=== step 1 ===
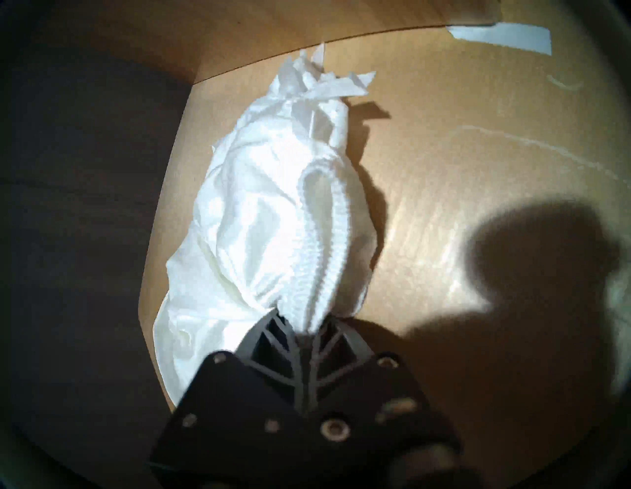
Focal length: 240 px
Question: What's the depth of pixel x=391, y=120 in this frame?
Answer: ~9.6 cm.

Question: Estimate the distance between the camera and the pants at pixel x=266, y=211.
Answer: ~11.2 cm.

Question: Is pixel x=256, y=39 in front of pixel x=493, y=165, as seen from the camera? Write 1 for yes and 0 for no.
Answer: 0

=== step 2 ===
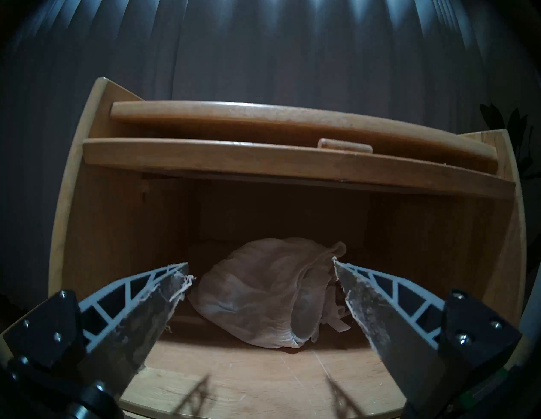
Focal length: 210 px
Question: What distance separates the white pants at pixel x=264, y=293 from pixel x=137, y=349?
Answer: ~15.2 cm.

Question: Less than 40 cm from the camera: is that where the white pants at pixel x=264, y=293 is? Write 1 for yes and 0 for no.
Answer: 1

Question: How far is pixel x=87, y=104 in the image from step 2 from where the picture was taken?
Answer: ~13.3 cm.

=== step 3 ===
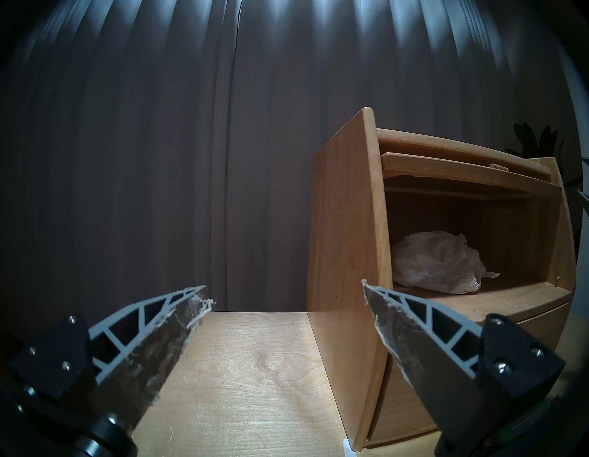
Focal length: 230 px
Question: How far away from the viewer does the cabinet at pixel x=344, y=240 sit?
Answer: ~29.4 cm.

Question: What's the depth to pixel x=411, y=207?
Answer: ~55.9 cm.

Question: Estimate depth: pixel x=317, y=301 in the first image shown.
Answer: ~9.6 cm.

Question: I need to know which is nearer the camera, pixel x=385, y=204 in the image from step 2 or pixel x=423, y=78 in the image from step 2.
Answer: Pixel x=385, y=204 in the image from step 2.

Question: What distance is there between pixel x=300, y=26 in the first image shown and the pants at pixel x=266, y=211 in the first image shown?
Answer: ~10.4 cm.

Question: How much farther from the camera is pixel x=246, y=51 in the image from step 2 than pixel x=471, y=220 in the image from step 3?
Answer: 41.1 cm.

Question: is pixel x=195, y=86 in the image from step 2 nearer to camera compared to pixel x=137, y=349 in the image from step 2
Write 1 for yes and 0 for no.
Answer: 0

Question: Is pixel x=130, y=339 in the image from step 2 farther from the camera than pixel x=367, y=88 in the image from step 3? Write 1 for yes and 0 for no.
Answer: 0

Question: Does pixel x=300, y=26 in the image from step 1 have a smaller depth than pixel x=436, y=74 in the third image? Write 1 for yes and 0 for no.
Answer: 1

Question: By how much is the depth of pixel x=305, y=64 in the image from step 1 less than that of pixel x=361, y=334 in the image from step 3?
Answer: 10.6 cm.

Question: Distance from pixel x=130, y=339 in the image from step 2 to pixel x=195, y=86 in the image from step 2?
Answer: ~109.6 cm.

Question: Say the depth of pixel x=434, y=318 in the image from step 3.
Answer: ~7.5 cm.

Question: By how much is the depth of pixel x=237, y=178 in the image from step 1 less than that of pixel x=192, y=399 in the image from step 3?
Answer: 15.8 cm.

